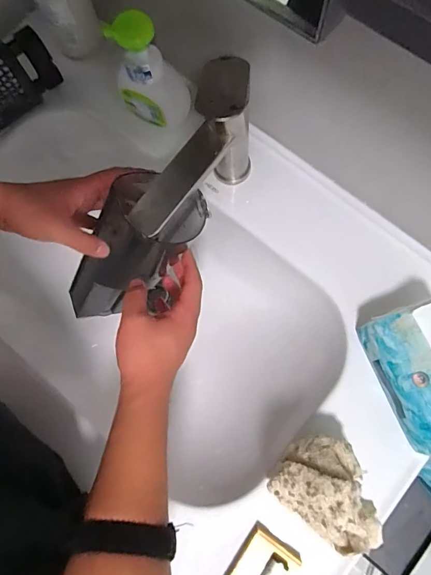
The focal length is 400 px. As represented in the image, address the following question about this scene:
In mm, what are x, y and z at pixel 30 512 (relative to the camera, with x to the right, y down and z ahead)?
(-143, 174, 309)

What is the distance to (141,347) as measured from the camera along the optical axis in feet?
1.23

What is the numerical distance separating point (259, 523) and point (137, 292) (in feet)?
0.93

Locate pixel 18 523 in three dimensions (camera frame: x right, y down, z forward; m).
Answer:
(-0.146, 0.175, 0.296)

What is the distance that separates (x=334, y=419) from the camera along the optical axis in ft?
1.50

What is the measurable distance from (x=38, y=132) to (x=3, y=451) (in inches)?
17.39

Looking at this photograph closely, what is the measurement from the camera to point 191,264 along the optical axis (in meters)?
0.43

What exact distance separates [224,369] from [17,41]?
51.3 centimetres

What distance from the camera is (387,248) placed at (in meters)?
0.50

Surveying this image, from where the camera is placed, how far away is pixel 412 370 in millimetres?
416

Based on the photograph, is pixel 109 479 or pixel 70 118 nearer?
pixel 109 479

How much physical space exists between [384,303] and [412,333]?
7.4cm

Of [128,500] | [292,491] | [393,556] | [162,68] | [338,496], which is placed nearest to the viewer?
[128,500]

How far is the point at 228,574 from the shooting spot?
423 mm

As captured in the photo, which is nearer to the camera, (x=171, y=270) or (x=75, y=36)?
(x=171, y=270)

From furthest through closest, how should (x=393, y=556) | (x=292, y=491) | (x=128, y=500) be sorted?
(x=393, y=556) > (x=292, y=491) > (x=128, y=500)

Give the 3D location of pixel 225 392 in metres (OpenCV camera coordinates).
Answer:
(0.013, 0.147, 0.556)

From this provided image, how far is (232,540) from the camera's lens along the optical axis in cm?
43.7

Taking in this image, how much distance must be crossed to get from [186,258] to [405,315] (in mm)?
243

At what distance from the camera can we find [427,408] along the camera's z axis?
1.336 ft

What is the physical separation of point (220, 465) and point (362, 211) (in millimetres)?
361

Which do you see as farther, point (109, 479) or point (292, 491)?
point (292, 491)

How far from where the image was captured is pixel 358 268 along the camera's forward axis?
0.50 m
